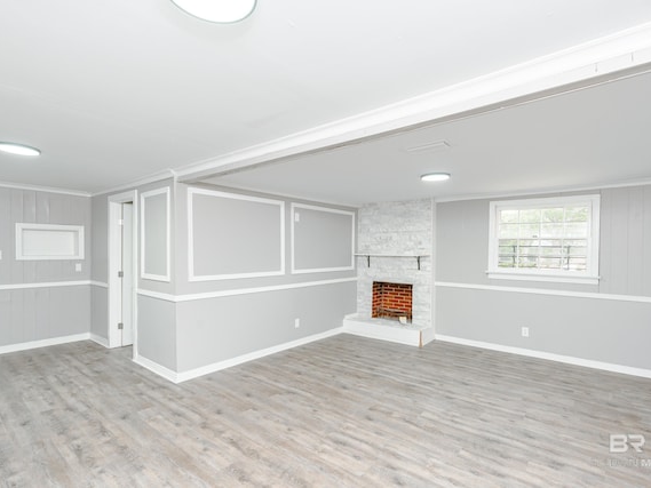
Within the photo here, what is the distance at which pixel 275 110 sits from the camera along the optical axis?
210 cm

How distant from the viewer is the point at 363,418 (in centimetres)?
298

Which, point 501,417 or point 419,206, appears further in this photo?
point 419,206

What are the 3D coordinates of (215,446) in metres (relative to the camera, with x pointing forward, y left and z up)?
(2.57, 0.81, -1.48)

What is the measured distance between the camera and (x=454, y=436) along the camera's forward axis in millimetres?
2716

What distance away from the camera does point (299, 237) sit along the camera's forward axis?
17.4 feet

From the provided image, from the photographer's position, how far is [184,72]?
1.66 metres

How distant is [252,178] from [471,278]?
3465 millimetres

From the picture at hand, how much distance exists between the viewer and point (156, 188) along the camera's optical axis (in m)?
4.09

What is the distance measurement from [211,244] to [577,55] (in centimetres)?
366

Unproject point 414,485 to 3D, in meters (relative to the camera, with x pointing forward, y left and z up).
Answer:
(2.16, -0.55, -1.48)

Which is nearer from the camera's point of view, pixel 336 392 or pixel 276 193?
pixel 336 392

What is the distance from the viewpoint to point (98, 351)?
481cm

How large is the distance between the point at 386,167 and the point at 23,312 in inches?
208

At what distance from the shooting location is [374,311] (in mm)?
6241

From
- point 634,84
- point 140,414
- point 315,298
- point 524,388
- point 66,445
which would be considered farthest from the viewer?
point 315,298

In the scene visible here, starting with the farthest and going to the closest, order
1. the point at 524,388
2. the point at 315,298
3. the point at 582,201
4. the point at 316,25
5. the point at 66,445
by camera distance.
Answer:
the point at 315,298 → the point at 582,201 → the point at 524,388 → the point at 66,445 → the point at 316,25

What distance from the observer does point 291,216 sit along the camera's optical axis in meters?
5.14

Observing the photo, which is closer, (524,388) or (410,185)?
(524,388)

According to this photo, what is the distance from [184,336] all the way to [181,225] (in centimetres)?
122

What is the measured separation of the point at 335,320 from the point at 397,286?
121cm

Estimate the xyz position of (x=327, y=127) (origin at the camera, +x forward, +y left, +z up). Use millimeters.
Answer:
(2330, -15, 776)

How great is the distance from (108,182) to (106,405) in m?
2.67
